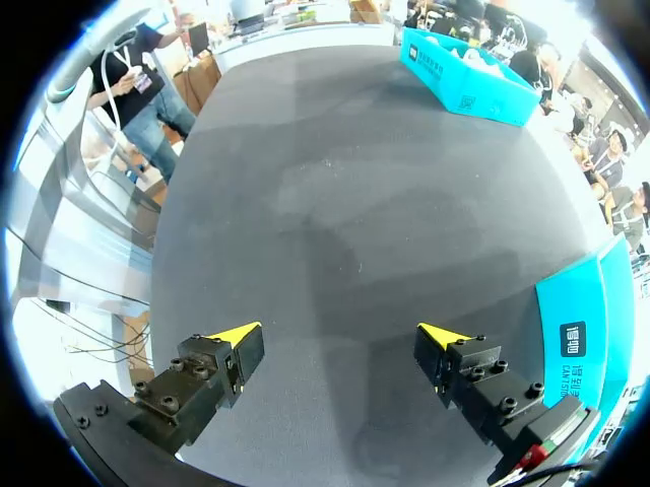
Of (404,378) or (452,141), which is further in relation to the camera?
(452,141)

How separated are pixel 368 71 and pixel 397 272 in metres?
0.58

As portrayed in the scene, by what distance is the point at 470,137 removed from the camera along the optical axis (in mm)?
348

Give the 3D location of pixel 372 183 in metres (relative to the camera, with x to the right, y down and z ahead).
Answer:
(0.049, -0.099, 0.306)

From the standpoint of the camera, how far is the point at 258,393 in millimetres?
211

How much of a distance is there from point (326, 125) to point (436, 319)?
375 millimetres

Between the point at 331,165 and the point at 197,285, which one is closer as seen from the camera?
the point at 197,285

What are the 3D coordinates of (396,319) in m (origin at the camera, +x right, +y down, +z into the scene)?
(0.068, 0.083, 0.240)

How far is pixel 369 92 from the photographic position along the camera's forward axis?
0.40m

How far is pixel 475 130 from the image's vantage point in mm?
359

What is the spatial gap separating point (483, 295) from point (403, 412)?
188 mm

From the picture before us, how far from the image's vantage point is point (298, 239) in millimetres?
279

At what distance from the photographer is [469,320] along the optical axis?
0.764 ft

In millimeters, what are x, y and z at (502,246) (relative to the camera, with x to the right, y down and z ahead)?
(256, -6, 265)

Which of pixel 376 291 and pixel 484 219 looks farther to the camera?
pixel 484 219

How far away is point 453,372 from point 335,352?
0.618 feet

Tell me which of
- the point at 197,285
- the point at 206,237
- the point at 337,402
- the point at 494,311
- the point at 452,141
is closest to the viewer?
the point at 337,402

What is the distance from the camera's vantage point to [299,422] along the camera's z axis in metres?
0.20

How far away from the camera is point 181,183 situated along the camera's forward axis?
1.089ft

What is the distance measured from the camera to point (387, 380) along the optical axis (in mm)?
214

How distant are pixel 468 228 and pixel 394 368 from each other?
22.2 cm

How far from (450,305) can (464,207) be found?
0.511 ft

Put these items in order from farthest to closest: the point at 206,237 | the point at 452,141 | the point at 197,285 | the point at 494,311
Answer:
the point at 452,141
the point at 206,237
the point at 197,285
the point at 494,311
